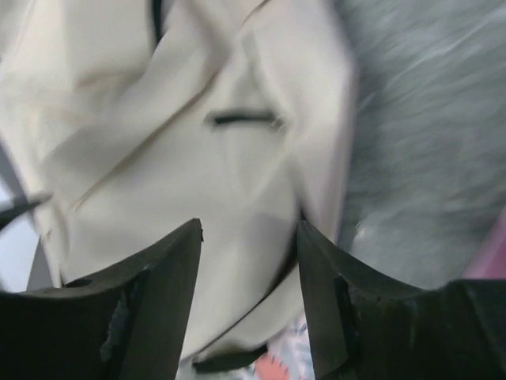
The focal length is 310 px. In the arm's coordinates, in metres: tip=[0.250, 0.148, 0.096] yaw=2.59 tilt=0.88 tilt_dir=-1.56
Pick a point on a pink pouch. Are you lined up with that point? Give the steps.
Pink pouch: pixel (489, 264)
Spot straight below the gripper: (297, 206)
Gap right in the picture ≈ 0.100 m
Gap up in the picture ≈ -0.022 m
Picture right, in the arm's axes = (cos(yaw), sin(yaw)) = (cos(2.59), sin(2.59)) = (-0.852, 0.524)
Picture up, in the arm's axes = (-sin(yaw), cos(yaw)) = (-0.524, -0.852)
Move = gap right × picture right + gap up × picture up = 0.100 × (-0.852, 0.524) + (-0.022) × (-0.524, -0.852) = (-0.074, 0.071) m
Target = tip + move = (0.250, 0.148) + (-0.074, 0.071) = (0.176, 0.219) m
Distance to move = √((-0.074)² + 0.071²) = 0.103 m
Lined up (within 0.02 m)? 0.103 ≥ 0.02, so no
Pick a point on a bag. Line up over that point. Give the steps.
Bag: pixel (206, 112)
Spot straight below the gripper: (297, 206)
Gap right in the picture ≈ -0.070 m
Gap up in the picture ≈ 0.059 m
Picture right, in the arm's axes = (cos(yaw), sin(yaw)) = (cos(2.59), sin(2.59)) = (-0.852, 0.524)
Picture up, in the arm's axes = (-sin(yaw), cos(yaw)) = (-0.524, -0.852)
Move = gap right × picture right + gap up × picture up = -0.070 × (-0.852, 0.524) + 0.059 × (-0.524, -0.852) = (0.029, -0.087) m
Target = tip + move = (0.250, 0.148) + (0.029, -0.087) = (0.279, 0.061) m
Distance to move = √(0.029² + (-0.087)²) = 0.092 m
Lined up before the move (within 0.02 m)? 0.092 ≥ 0.02, so no
